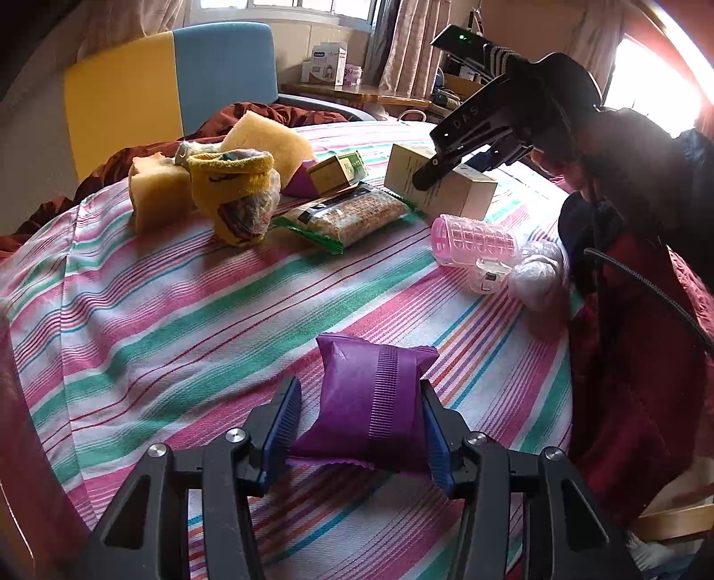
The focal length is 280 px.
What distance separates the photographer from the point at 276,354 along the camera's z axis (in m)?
0.141

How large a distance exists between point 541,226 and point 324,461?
387mm

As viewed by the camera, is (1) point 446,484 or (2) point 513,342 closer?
(1) point 446,484

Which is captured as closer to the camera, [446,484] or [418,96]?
[446,484]

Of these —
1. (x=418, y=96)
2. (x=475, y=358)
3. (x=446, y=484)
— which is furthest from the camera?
(x=418, y=96)

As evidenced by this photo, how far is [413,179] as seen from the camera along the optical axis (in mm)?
236

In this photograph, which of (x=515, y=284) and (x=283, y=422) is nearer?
(x=283, y=422)

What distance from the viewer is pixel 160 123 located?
0.549 metres

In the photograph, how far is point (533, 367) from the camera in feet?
0.500

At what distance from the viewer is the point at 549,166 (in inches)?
6.15

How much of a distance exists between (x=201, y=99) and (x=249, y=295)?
0.925 meters

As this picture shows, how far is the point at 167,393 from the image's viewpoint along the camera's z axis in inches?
4.49

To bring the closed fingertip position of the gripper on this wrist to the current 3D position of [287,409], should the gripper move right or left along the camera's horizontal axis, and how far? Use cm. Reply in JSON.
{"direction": "left", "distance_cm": 2.5}

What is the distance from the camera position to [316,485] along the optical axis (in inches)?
3.92

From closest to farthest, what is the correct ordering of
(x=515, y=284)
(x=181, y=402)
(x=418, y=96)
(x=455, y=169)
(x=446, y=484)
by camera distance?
(x=446, y=484) → (x=181, y=402) → (x=515, y=284) → (x=455, y=169) → (x=418, y=96)

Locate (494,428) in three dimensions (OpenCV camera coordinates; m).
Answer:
(0.076, 0.063, 0.125)

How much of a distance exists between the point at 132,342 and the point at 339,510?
0.148 metres

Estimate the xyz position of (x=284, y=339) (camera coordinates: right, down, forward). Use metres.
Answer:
(-0.038, 0.015, 0.147)

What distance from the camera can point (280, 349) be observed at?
0.469ft

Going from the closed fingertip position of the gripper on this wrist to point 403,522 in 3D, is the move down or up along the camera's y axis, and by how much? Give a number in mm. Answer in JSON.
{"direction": "down", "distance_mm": 57}

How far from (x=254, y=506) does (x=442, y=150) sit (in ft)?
0.863

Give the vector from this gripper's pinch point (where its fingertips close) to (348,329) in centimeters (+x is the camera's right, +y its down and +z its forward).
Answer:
(-0.3, -2.5, 2.7)

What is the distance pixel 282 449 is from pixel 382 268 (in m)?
0.142

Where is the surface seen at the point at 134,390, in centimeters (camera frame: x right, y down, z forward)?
(-12.1, 4.3, 11.1)

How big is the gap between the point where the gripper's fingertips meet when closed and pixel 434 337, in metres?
0.061

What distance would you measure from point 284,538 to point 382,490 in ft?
0.158

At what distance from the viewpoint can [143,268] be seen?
16.5cm
